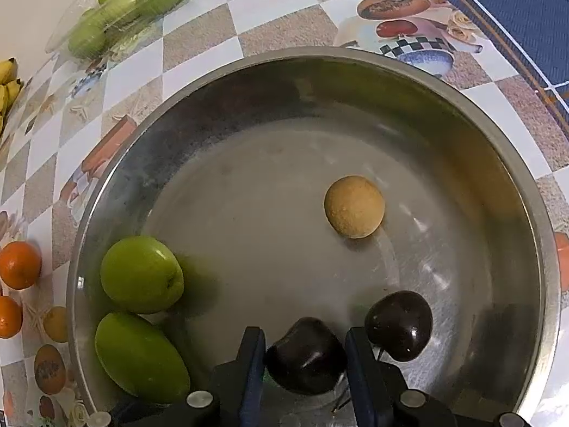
- Stitching this image onto the left end of a panorama, would the green apple at <142, 275> sit nearer the stitch line than the far edge?
= no
- To approach the small tan fruit at <354, 207> from the side away from the green apple at <142, 275>, do I come in from the right or left, in the camera view?
= right
- If you scatter-plot the objects' pixel coordinates on matplotlib's default y-up axes without inverting them, which of the green apple at <142, 275> or the small tan fruit at <354, 207> is plotted higher?
= the green apple
